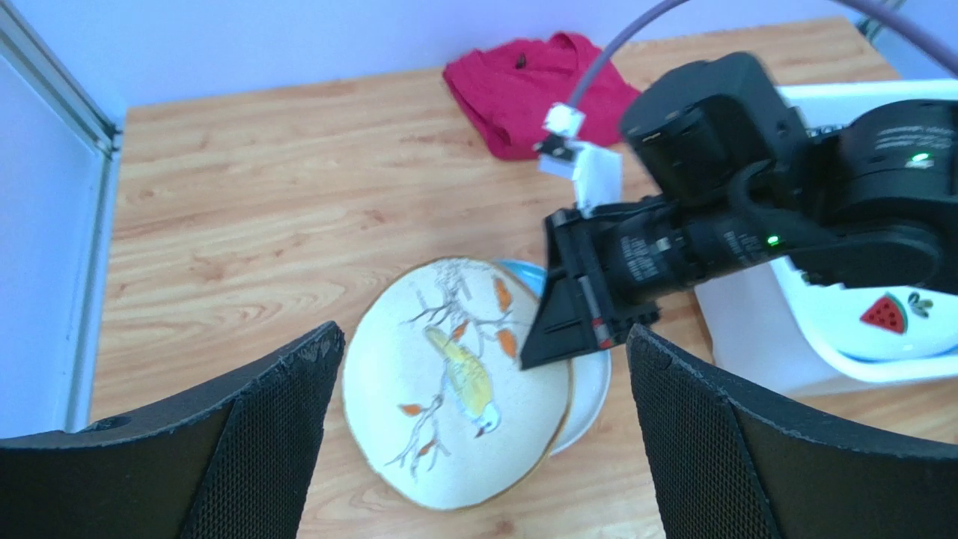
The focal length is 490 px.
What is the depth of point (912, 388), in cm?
49.5
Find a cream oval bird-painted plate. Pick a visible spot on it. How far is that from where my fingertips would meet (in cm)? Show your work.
Where the fingertips would meet: pixel (483, 336), depth ≈ 14.9 cm
Cream oval bird-painted plate: pixel (457, 416), depth ≈ 39.1 cm
Ahead = object depth − fingertip depth = 39.1 − 14.9 = 24.2 cm
Right of the fingertips ≈ -2.2 cm
Down from the fingertips ≈ 9.6 cm
Straight-line distance = √(ahead² + right² + down²) = √(24.2² + (-2.2)² + 9.6²) = 26.1 cm
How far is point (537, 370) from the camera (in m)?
0.39
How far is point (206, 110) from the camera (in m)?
0.63
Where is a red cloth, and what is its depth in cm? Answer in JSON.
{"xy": [507, 94], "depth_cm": 62.0}
